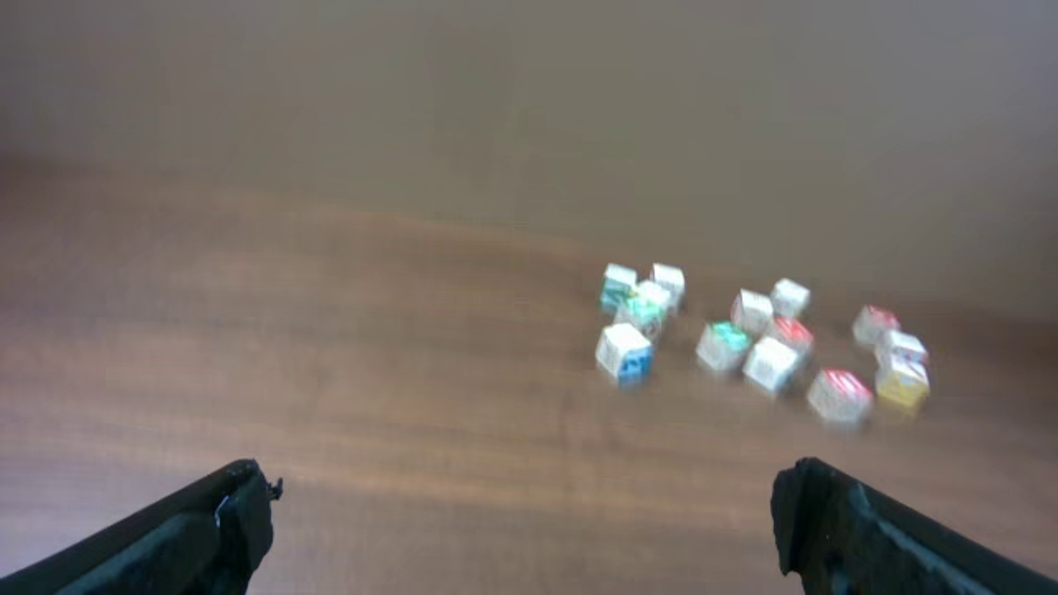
the white cube seen at (622, 352) - width (m) = 0.051
estimated width of the green-faced cube seen at (724, 344) (m) = 0.038
